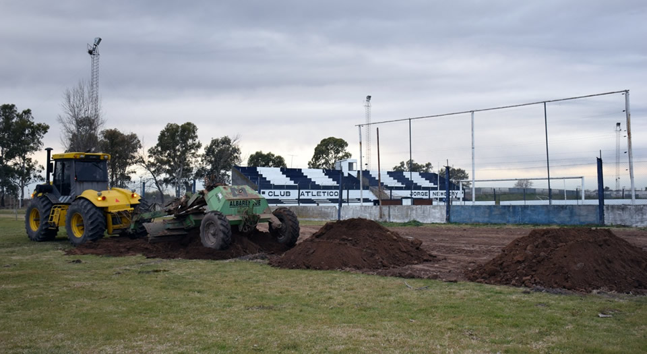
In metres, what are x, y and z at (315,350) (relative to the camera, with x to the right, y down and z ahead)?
(-0.08, 1.66, 4.96)

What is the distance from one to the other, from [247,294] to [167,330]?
6.99ft

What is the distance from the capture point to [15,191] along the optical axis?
51.7m

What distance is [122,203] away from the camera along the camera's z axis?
15.2 m

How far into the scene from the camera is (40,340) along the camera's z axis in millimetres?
5363

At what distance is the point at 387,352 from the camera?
4.84 meters

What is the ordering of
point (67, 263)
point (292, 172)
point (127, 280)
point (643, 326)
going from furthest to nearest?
point (292, 172), point (67, 263), point (127, 280), point (643, 326)

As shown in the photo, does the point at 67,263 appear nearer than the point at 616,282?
No

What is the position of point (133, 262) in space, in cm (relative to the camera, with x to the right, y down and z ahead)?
(-424, 191, 1160)

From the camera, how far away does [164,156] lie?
4956cm

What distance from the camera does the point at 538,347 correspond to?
4.99 m

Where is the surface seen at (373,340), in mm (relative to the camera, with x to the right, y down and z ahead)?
(502, 1653, 5266)

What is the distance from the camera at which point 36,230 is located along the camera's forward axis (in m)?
16.4

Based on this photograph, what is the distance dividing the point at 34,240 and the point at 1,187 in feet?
137

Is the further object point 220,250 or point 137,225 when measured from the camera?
point 137,225

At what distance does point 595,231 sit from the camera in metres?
9.10

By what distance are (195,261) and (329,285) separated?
4373 mm

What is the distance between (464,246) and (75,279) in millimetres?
9560

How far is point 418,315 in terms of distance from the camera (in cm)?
631

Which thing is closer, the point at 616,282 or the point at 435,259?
the point at 616,282

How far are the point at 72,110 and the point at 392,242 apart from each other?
1340 inches

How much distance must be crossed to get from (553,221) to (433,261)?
1052 centimetres

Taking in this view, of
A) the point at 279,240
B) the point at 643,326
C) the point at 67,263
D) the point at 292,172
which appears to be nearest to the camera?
the point at 643,326
